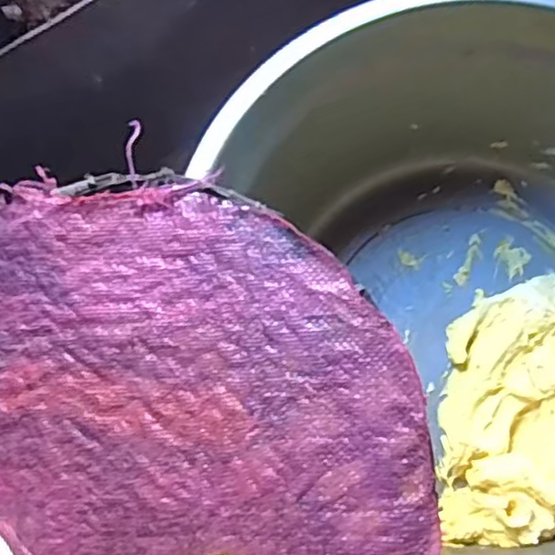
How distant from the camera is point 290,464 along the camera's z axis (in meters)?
0.36

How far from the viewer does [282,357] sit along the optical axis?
1.239 feet

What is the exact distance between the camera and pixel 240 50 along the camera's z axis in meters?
0.62

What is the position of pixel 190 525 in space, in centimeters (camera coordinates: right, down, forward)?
(-5.0, 14.7, 36.7)

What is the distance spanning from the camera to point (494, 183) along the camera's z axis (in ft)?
1.93

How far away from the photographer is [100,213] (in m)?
0.42

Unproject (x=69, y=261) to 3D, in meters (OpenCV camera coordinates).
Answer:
(-0.123, -0.005, 0.420)

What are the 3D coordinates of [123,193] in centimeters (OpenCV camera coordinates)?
(-9.0, -4.7, 42.0)

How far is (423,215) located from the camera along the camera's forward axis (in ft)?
1.94

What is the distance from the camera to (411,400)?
1.149 ft

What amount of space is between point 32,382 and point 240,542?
159 millimetres

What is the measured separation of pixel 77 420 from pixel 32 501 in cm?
5.4

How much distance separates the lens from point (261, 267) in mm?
392

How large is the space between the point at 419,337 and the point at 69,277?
0.29 metres

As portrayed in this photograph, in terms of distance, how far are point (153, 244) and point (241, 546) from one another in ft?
0.62

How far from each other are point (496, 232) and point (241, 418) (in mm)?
324

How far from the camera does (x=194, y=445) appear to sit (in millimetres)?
378
